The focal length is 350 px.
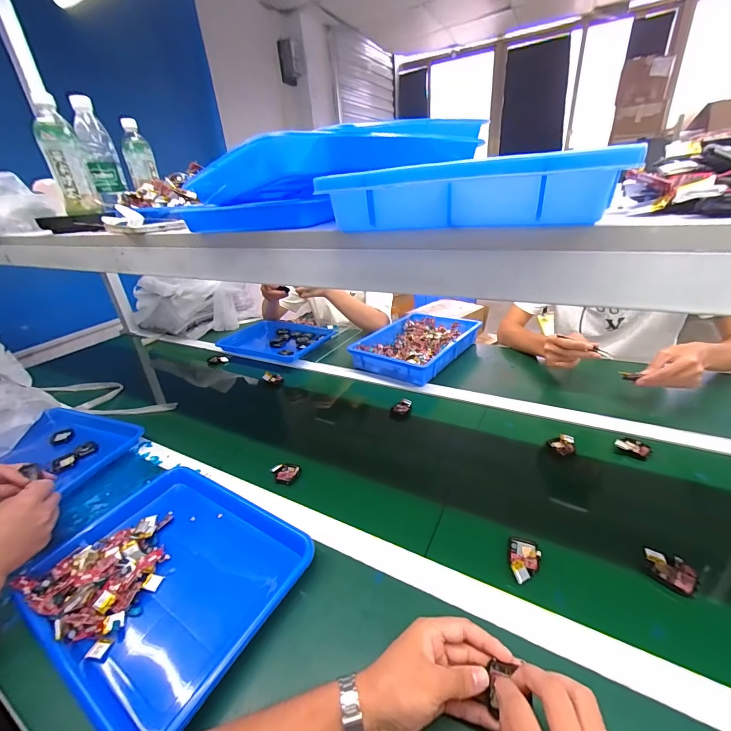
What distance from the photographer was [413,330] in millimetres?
1047

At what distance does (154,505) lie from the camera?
0.570 meters

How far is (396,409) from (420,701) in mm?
505

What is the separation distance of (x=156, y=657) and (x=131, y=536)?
6.67 inches

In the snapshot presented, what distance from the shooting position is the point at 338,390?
1215 mm

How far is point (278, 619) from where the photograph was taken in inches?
16.32

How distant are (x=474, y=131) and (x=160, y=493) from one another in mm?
726

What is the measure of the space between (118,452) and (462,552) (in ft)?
2.172

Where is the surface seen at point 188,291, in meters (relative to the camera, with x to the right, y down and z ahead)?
(-0.594, -0.249, 1.181)

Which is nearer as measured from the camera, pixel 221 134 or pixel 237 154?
pixel 237 154

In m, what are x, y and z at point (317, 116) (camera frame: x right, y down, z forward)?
(-0.329, -1.716, 2.423)

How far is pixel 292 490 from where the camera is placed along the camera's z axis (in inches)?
23.66

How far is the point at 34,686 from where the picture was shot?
17.08 inches

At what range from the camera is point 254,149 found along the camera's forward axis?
301 mm

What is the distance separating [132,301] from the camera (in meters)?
1.296

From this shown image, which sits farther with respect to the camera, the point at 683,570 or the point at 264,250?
the point at 683,570

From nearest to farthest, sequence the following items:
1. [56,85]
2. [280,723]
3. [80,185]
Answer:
[280,723], [80,185], [56,85]

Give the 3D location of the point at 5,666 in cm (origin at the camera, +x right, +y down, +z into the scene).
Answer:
(-42.6, 35.6, 41.5)

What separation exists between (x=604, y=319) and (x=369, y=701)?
995mm

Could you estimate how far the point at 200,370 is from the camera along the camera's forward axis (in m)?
1.302

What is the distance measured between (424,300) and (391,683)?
2.667 m

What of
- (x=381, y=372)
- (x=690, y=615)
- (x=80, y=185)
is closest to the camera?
(x=690, y=615)

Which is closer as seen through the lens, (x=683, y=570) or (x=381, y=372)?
(x=683, y=570)
